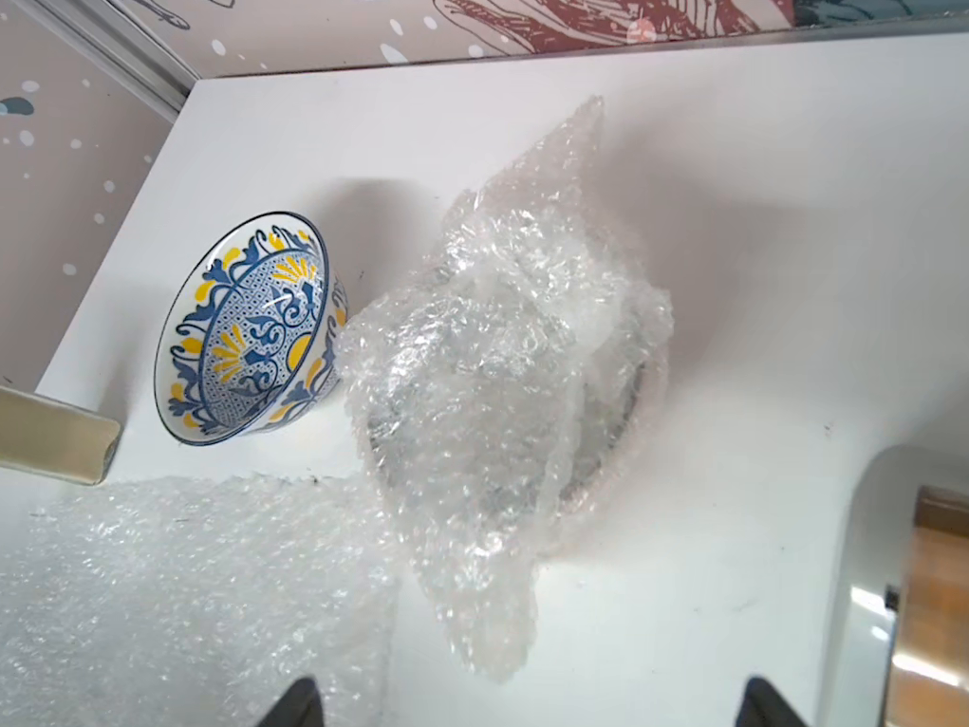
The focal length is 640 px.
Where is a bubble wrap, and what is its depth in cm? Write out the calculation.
Location: (506, 366)
Endpoints: (375, 301), (634, 435)
Apparent size = √((634 - 375)² + (435 - 301)²) = 292 px
Physical size ≈ 11.0 cm
Depth = focal length · physical size / apparent size = 640 · 11.0 / 292 = 24.1 cm
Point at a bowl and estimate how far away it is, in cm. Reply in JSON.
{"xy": [246, 359], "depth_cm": 37.4}
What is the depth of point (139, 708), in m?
0.336
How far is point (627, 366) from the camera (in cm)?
20.6
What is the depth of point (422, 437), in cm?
22.7
